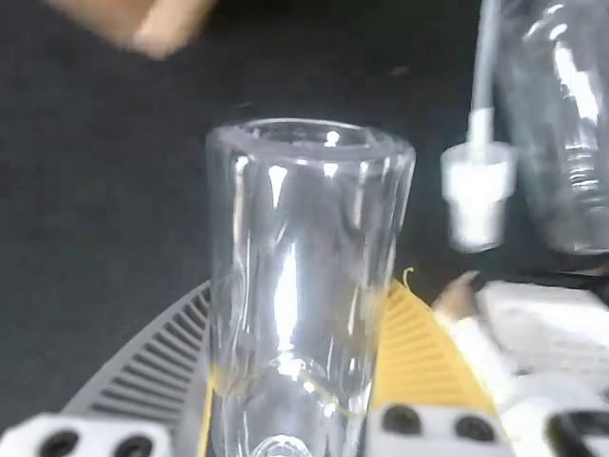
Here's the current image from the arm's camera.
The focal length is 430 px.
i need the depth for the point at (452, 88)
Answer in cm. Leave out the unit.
16.4
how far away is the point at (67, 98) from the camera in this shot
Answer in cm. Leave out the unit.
16.1
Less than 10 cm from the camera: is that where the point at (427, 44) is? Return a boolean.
False
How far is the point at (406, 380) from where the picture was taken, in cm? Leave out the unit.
11.1
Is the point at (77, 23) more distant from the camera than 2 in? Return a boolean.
True
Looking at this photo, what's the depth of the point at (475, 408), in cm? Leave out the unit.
9.8
